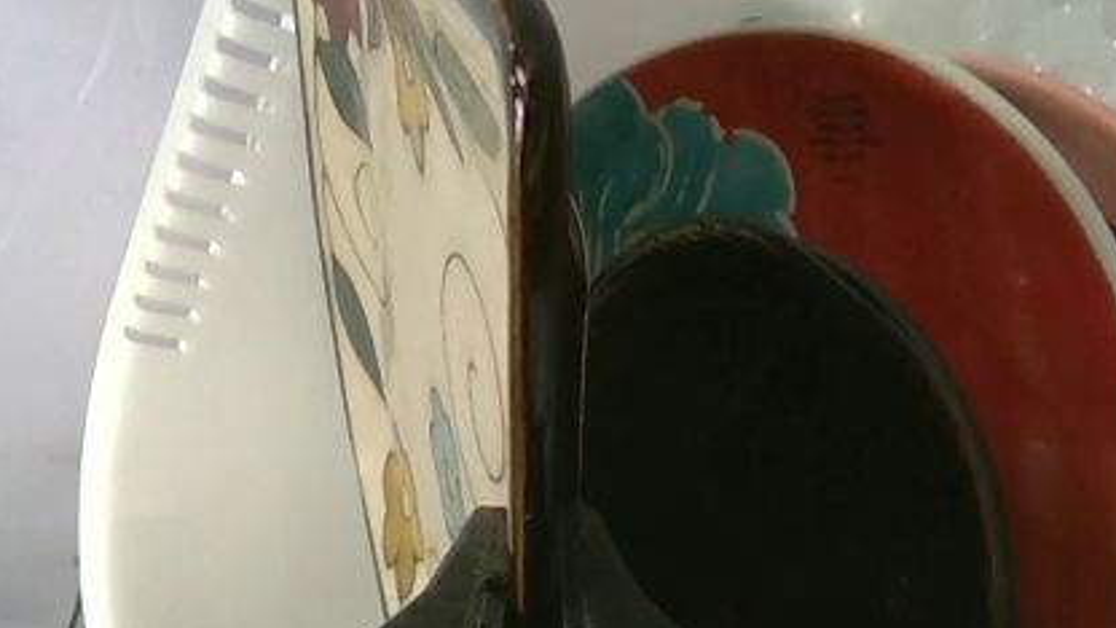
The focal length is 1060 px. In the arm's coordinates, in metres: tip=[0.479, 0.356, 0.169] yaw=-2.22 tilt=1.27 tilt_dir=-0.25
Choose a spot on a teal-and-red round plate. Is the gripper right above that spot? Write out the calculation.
Teal-and-red round plate: at (977, 250)
Going straight down, the gripper lands at: (883, 552)
Gap right in the image ≈ 0.023 m
Gap up in the image ≈ 0.054 m
Image right, in the arm's axes = (cos(yaw), sin(yaw)) = (cos(-2.22), sin(-2.22)) = (-0.605, -0.797)
Image up, in the arm's axes = (-sin(yaw), cos(yaw)) = (0.797, -0.605)
Move = gap right · image right + gap up · image up = 0.023 · (-0.605, -0.797) + 0.054 · (0.797, -0.605) = (0.029, -0.051) m
New position = tip + move = (0.479, 0.356) + (0.029, -0.051) = (0.508, 0.305) m
Distance to move = √(0.029² + (-0.051)²) = 0.059 m
Lined up (within 0.02 m)? 0.059 ≥ 0.02, so no
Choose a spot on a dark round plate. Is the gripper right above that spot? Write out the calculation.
Dark round plate: at (790, 465)
Going straight down, the gripper lands at: (883, 552)
Gap right in the image ≈ -0.018 m
Gap up in the image ≈ 0.018 m
Image right, in the arm's axes = (cos(yaw), sin(yaw)) = (cos(-2.22), sin(-2.22)) = (-0.605, -0.797)
Image up, in the arm's axes = (-sin(yaw), cos(yaw)) = (0.797, -0.605)
Move = gap right · image right + gap up · image up = -0.018 · (-0.605, -0.797) + 0.018 · (0.797, -0.605) = (0.025, 0.003) m
New position = tip + move = (0.479, 0.356) + (0.025, 0.003) = (0.504, 0.359) m
Distance to move = √(0.025² + 0.003²) = 0.025 m
Lined up (within 0.02 m)? 0.025 ≥ 0.02, so no
